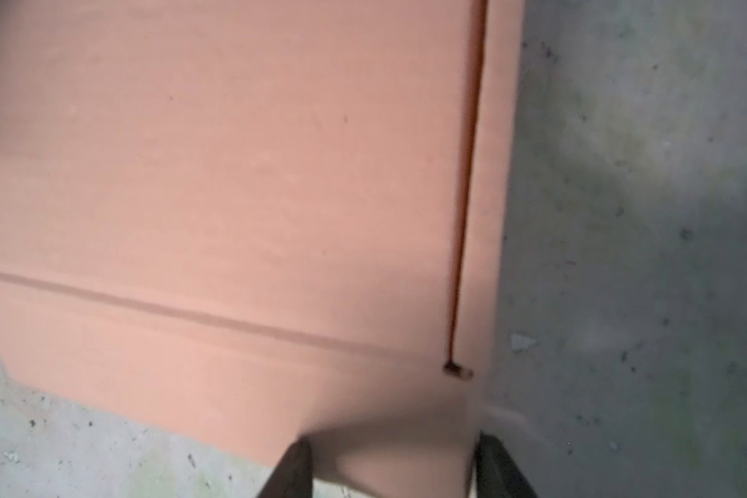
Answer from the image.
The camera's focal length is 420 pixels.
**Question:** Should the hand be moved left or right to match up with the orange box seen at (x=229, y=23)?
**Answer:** left

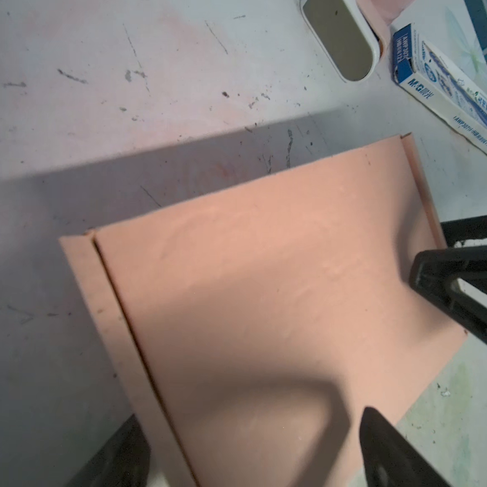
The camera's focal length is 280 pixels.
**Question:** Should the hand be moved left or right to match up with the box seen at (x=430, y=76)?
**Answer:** right

